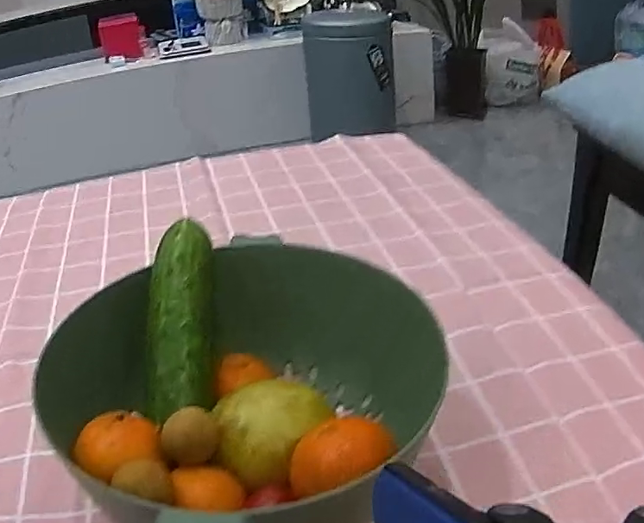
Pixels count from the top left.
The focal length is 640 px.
Is the surface at [615, 208] nearer the camera than the surface at [472, 35] is? Yes or no?
yes
Compare the depth of the surface at [559, 463] and the surface at [163, 492]. Which is farther? Reply in plain English.
The surface at [559, 463], by depth.
Estimate the real-world distance between the surface at [615, 208] and the surface at [487, 27]. Reply in plain English.
I'd say 99.4 cm.
Distance of the surface at [487, 27] from camera < 140 cm? Yes or no?
no
